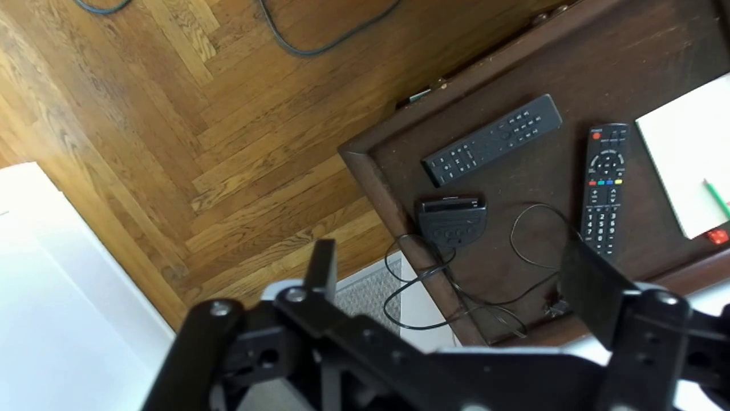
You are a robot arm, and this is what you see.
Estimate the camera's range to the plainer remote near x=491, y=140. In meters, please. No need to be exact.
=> 0.5 m
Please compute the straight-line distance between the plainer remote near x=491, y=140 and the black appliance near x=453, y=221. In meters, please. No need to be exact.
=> 0.1 m
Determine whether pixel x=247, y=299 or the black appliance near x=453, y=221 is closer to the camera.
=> the black appliance near x=453, y=221
